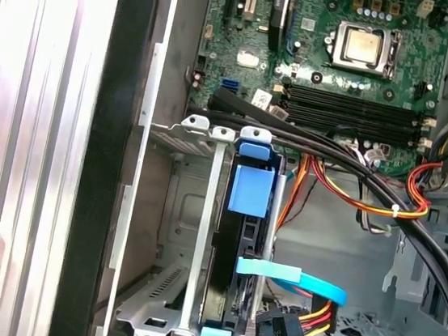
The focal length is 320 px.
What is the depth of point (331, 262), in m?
0.34
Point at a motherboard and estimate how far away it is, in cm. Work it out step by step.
Pixel: (352, 69)
Opposite edges: (203, 34), (440, 92)
Apparent size = sqrt((440 - 203)^2 + (92 - 34)^2) = 244 px
Physical size: about 24.7 cm
Distance = focal length * physical size / apparent size = 320 * 24.7 / 244 = 32.4 cm
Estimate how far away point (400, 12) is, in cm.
32.2
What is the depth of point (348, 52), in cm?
31.8
